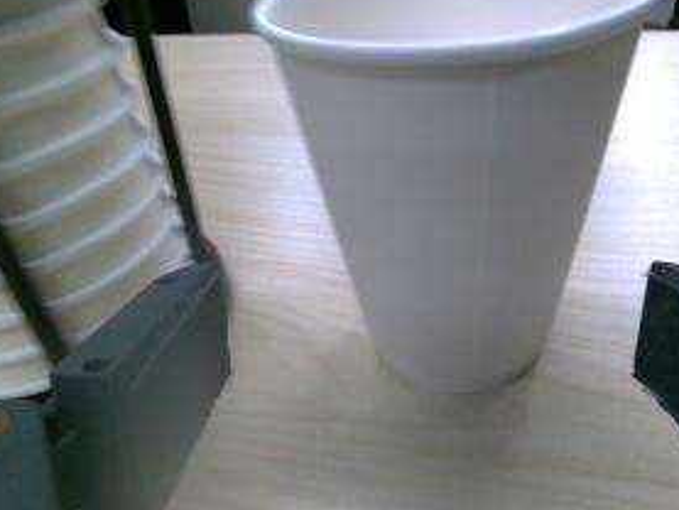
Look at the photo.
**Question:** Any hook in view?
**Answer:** no

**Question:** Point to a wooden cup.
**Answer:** not found

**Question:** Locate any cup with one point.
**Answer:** (462, 167)

